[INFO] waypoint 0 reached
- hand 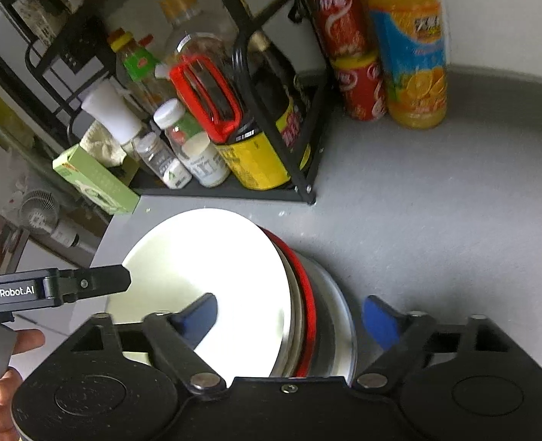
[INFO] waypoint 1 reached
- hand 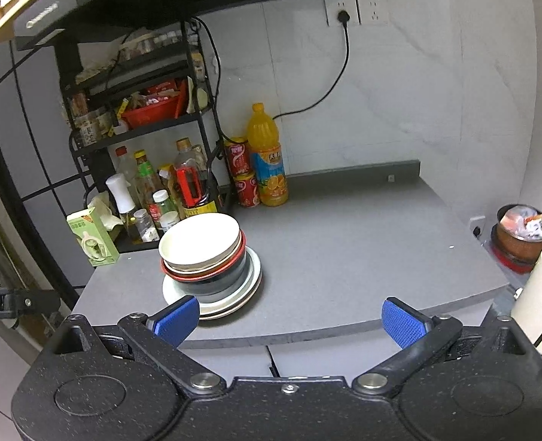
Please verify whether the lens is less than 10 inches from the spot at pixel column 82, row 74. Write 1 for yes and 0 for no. 0
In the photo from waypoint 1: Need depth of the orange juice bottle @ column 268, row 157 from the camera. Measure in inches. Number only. 28.1
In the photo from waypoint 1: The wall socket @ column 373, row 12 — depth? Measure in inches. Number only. 22.1
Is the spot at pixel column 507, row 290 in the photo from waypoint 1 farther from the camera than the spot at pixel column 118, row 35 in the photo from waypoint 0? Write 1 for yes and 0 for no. 1
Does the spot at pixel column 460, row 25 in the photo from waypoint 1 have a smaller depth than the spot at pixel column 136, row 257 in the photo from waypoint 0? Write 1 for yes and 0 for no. 0
